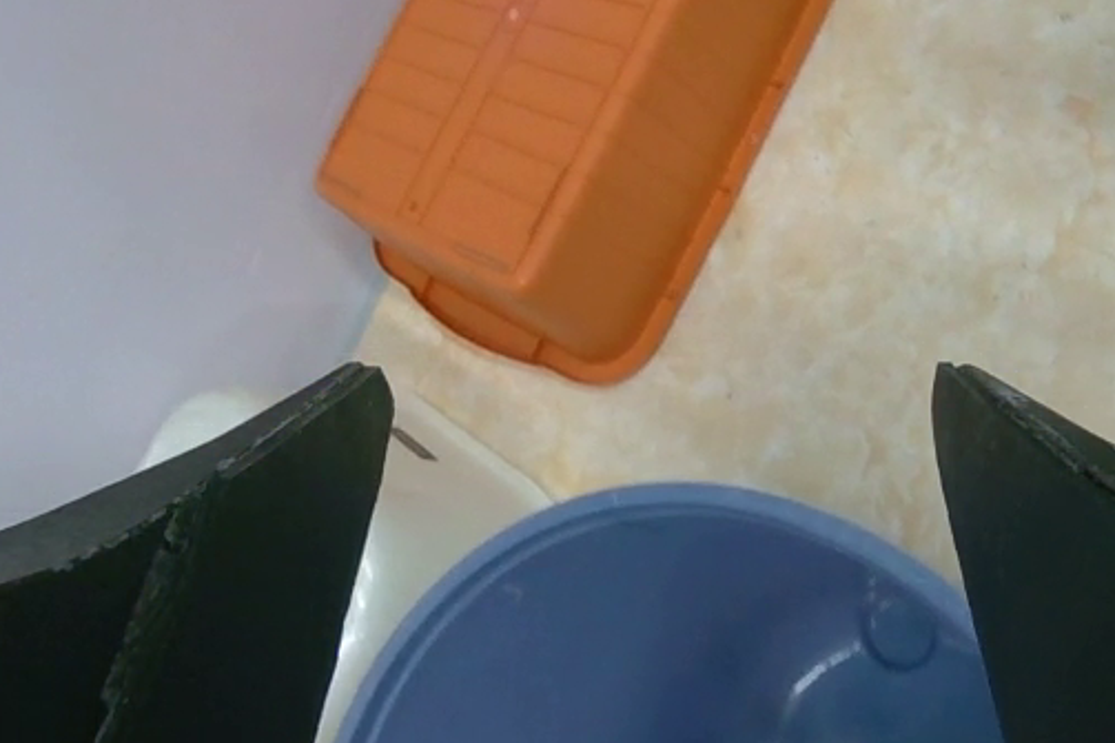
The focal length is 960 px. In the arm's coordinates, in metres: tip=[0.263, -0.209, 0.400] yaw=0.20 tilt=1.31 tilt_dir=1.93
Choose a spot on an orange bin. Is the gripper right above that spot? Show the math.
Orange bin: at (597, 43)
Spot straight below the gripper: (1064, 575)
Error right in the picture ≈ -0.194 m
Error up in the picture ≈ 0.296 m
Picture right, in the arm's axes = (cos(yaw), sin(yaw)) = (cos(0.20), sin(0.20)) = (0.980, 0.199)
Picture up, in the arm's axes = (-sin(yaw), cos(yaw)) = (-0.199, 0.980)
Move = error right × picture right + error up × picture up = -0.194 × (0.980, 0.199) + 0.296 × (-0.199, 0.980) = (-0.249, 0.251) m
New position = tip + move = (0.263, -0.209) + (-0.249, 0.251) = (0.014, 0.042) m
Distance to move = √((-0.249)² + 0.251²) = 0.354 m
Lined up (within 0.02 m)? 0.354 ≥ 0.02, so no
